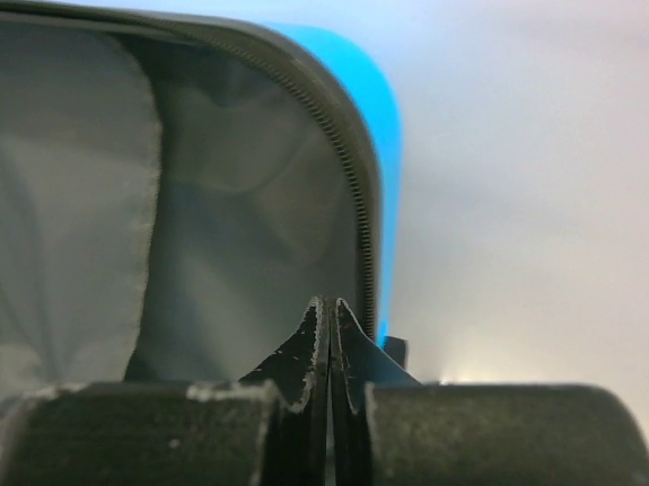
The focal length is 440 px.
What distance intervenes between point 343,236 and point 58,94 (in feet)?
0.66

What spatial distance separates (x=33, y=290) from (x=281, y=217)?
0.22 m

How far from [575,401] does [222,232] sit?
287 mm

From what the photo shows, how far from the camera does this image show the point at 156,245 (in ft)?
1.04

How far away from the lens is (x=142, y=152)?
266 millimetres

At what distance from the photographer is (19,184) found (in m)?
0.33

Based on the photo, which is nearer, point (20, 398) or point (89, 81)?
point (89, 81)

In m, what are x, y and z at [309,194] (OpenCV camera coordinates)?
(-0.009, -0.030, 0.277)

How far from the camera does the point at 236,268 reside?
32.0cm

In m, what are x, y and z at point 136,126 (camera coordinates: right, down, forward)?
(-0.111, -0.068, 0.262)

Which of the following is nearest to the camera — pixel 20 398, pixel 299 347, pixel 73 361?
pixel 299 347

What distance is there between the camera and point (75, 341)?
12.42 inches

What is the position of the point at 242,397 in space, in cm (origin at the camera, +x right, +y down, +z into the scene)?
(-0.6, 1.2, 3.4)

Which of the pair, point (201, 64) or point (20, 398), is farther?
point (20, 398)

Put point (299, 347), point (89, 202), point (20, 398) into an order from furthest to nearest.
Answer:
point (20, 398)
point (89, 202)
point (299, 347)

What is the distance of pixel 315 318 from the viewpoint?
4.76 inches

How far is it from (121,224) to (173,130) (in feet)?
0.23

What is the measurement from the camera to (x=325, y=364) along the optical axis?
0.297 feet

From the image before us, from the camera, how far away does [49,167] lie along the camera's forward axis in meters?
0.30

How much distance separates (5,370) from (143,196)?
1.011 feet

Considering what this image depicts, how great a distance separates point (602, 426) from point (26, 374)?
0.54 metres

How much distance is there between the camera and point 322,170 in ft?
0.88
